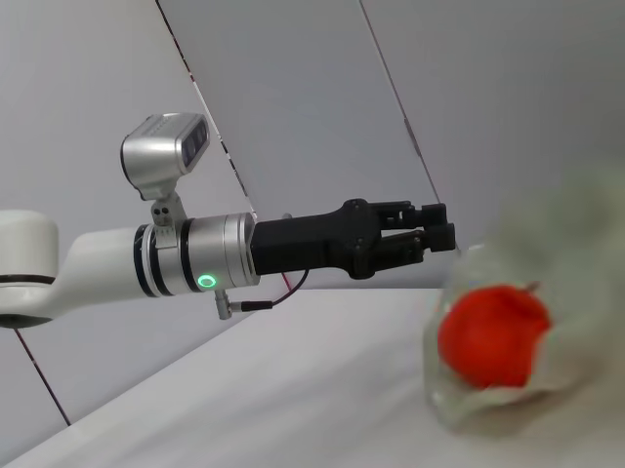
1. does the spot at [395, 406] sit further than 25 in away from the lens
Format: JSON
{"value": false}
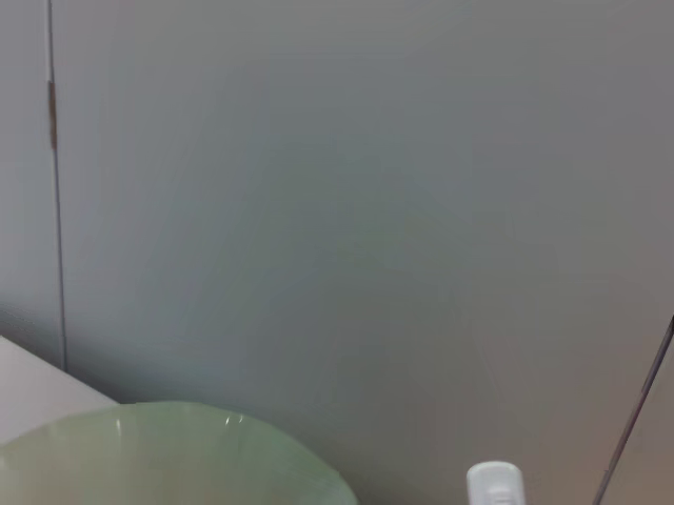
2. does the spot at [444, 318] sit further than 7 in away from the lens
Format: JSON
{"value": true}
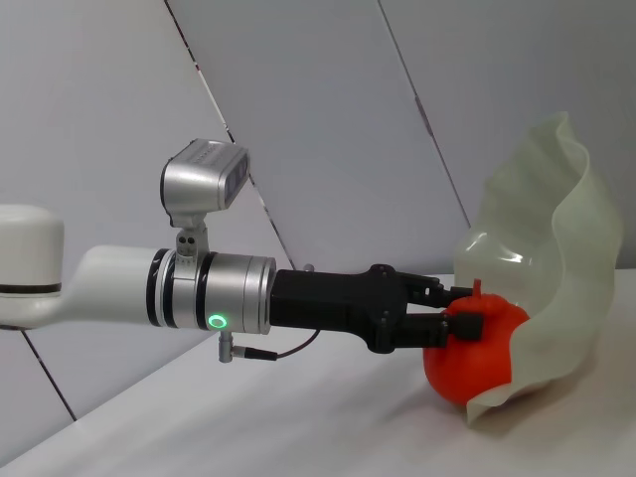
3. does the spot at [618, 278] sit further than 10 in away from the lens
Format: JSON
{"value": true}
